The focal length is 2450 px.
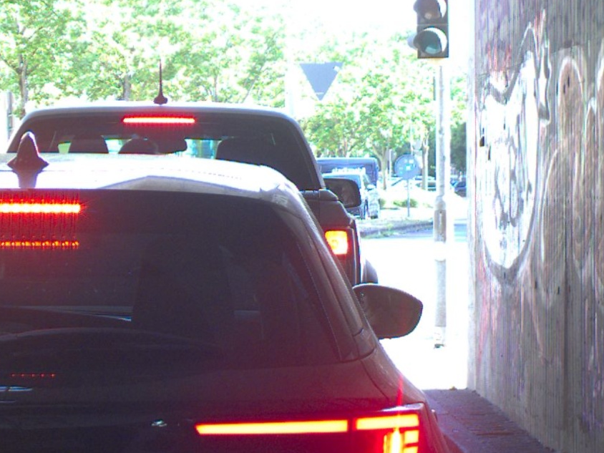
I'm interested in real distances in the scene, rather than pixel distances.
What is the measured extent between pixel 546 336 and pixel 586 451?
143 cm

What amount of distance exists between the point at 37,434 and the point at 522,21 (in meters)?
10.4

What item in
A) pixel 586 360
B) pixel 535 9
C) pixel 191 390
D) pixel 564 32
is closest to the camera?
pixel 191 390

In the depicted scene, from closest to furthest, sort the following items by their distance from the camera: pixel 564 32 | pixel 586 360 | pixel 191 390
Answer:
pixel 191 390, pixel 586 360, pixel 564 32

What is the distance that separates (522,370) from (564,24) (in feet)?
8.30

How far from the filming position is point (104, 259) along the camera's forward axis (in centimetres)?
475

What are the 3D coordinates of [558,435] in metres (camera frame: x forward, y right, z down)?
(12.61, 1.32, 1.06)

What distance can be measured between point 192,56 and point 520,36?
64.0 metres

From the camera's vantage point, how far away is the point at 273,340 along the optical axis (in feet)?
15.0

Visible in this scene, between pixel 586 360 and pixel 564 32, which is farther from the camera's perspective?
pixel 564 32

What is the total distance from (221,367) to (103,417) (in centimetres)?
24

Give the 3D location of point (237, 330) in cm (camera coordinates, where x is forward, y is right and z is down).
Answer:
(459, -12, 19)

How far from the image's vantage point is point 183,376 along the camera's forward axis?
4453 millimetres

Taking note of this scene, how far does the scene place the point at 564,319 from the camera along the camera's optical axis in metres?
12.7

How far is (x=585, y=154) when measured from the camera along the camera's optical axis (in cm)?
1201

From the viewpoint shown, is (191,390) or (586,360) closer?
(191,390)

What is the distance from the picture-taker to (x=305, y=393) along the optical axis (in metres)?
4.47

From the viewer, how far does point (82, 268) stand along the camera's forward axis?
477 cm

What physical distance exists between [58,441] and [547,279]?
9254 millimetres

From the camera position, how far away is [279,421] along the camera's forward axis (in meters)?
4.39

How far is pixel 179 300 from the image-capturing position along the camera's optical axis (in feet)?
15.0

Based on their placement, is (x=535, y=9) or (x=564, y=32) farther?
(x=535, y=9)

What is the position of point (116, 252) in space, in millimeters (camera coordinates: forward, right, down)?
(4699, -356, 49)
